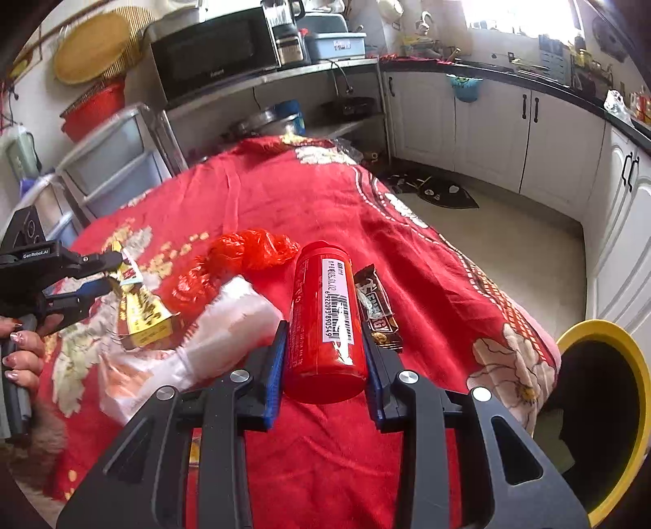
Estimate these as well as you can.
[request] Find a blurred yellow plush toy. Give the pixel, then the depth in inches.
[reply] Not visible.
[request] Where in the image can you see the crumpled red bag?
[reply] [244, 252]
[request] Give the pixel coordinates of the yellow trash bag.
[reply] No yellow trash bag in view.
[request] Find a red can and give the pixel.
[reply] [322, 322]
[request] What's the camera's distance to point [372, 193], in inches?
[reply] 12.5
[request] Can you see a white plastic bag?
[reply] Yes.
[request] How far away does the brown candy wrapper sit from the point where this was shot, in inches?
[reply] 7.3
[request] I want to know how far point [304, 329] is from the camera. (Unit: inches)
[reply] 3.8
